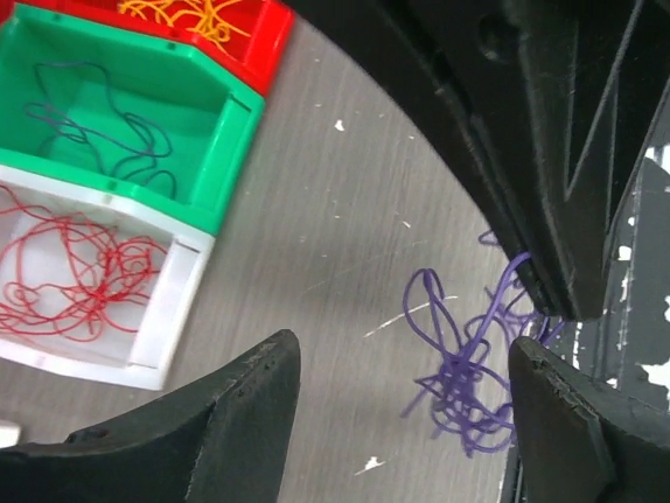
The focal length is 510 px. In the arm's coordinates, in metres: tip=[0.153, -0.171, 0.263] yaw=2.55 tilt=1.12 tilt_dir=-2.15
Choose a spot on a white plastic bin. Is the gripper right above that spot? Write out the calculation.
White plastic bin: at (51, 353)
Where the gripper would land: (412, 384)
Gap right in the image ≈ -0.231 m
Gap up in the image ≈ 0.015 m
Image right, in the arm's axes = (cos(yaw), sin(yaw)) = (cos(2.55), sin(2.55)) = (-0.830, 0.558)
Image up, in the arm's axes = (-sin(yaw), cos(yaw)) = (-0.558, -0.830)
Move = gap right × image right + gap up × image up = -0.231 × (-0.830, 0.558) + 0.015 × (-0.558, -0.830) = (0.183, -0.141) m
Goal = tip + move = (0.153, -0.171) + (0.183, -0.141) = (0.336, -0.312) m
Length of the move = √(0.183² + (-0.141)²) = 0.231 m
Lined up (within 0.02 m)? 0.231 ≥ 0.02, so no
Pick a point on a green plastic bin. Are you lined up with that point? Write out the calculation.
Green plastic bin: at (172, 86)
Where the gripper would land: (412, 384)
Gap right in the image ≈ -0.194 m
Gap up in the image ≈ 0.233 m
Image right, in the arm's axes = (cos(yaw), sin(yaw)) = (cos(2.55), sin(2.55)) = (-0.830, 0.558)
Image up, in the arm's axes = (-sin(yaw), cos(yaw)) = (-0.558, -0.830)
Move = gap right × image right + gap up × image up = -0.194 × (-0.830, 0.558) + 0.233 × (-0.558, -0.830) = (0.031, -0.302) m
Goal = tip + move = (0.153, -0.171) + (0.031, -0.302) = (0.184, -0.473) m
Length of the move = √(0.031² + (-0.302)²) = 0.304 m
Lined up (within 0.02 m)? 0.304 ≥ 0.02, so no
